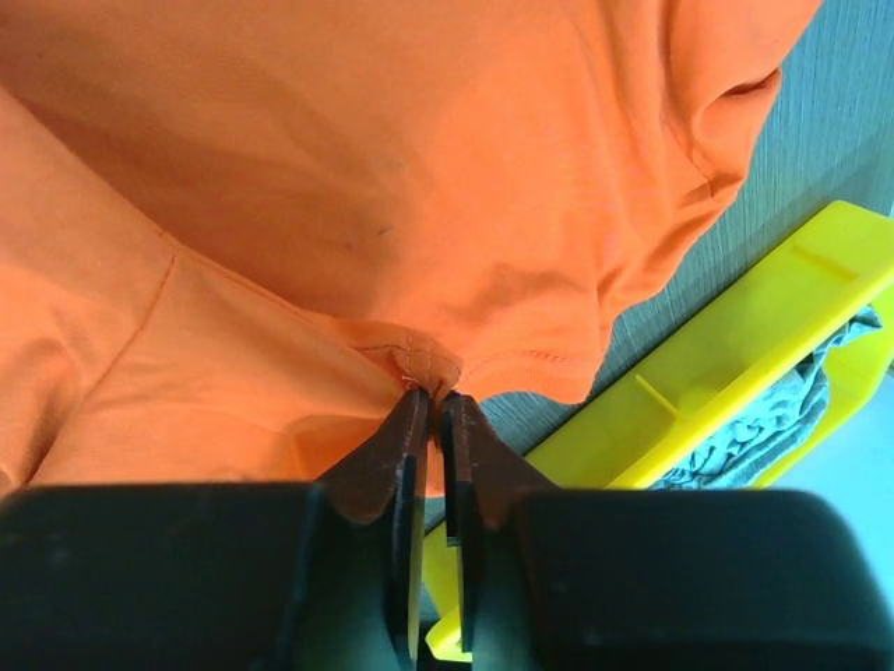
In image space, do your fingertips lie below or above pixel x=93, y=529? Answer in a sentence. The fingertips appear above pixel x=93, y=529 in the camera image.
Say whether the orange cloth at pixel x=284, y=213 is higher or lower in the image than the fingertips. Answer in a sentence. In the image, the orange cloth at pixel x=284, y=213 appears higher than the fingertips.
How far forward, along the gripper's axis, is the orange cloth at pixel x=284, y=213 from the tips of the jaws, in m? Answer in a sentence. The approach-axis offset between the TCP and the orange cloth at pixel x=284, y=213 is 0.048 m.
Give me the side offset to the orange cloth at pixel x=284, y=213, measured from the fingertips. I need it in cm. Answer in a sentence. The left-right offset of the orange cloth at pixel x=284, y=213 with respect to the end effector is 4.6 cm left.
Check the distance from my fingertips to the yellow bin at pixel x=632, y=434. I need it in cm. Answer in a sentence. The distance separating the yellow bin at pixel x=632, y=434 from the fingertips is 19.4 cm.
